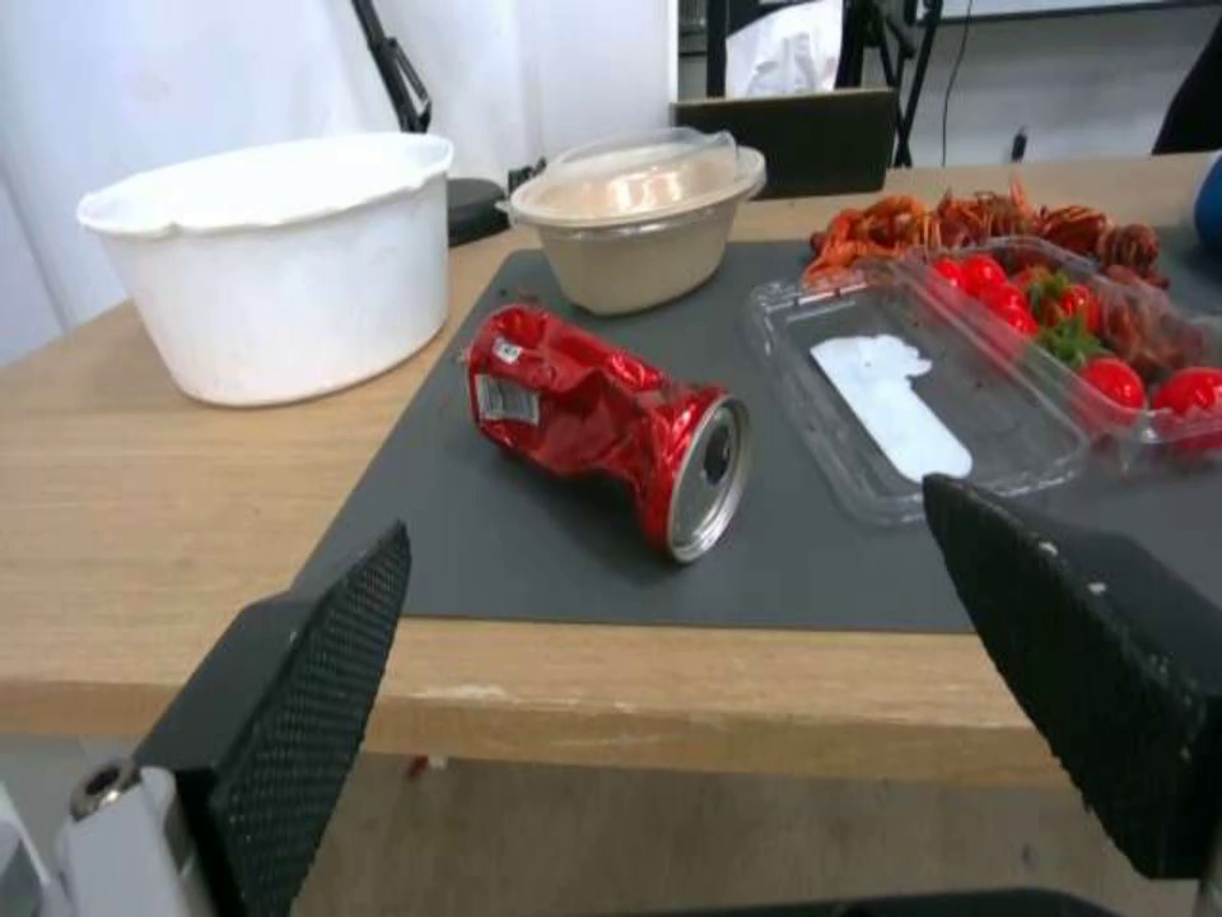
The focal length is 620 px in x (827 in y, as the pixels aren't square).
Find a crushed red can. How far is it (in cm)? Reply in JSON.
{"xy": [567, 399], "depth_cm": 25.9}
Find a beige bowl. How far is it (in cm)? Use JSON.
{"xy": [609, 189], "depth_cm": 44.3}
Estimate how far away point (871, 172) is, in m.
0.651
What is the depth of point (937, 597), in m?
0.218
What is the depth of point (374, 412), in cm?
36.5
